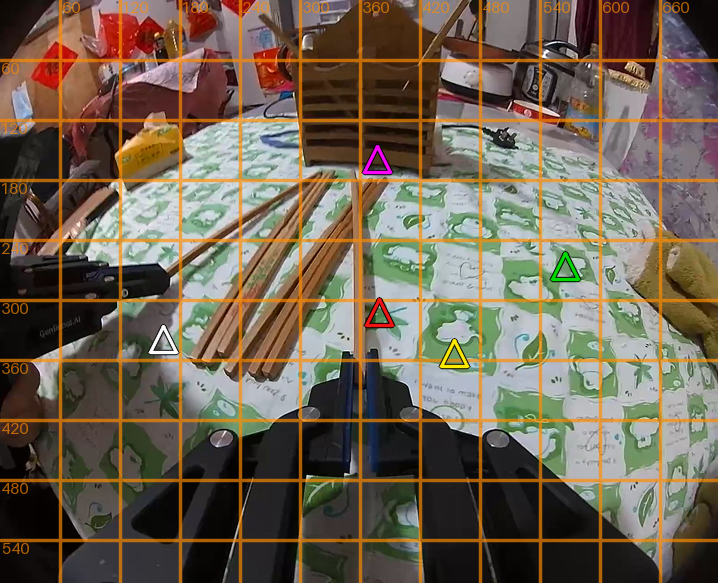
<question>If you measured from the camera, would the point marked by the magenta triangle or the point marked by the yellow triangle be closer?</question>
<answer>The point marked by the yellow triangle</answer>
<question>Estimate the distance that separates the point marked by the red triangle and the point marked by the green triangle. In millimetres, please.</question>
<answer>About 153 millimetres</answer>
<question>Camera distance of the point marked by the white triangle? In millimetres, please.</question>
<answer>About 142 millimetres</answer>
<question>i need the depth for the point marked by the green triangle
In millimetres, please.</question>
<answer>About 172 millimetres</answer>
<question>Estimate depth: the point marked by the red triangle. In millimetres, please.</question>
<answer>About 154 millimetres</answer>
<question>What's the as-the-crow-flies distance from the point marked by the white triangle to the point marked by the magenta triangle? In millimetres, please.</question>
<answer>About 255 millimetres</answer>
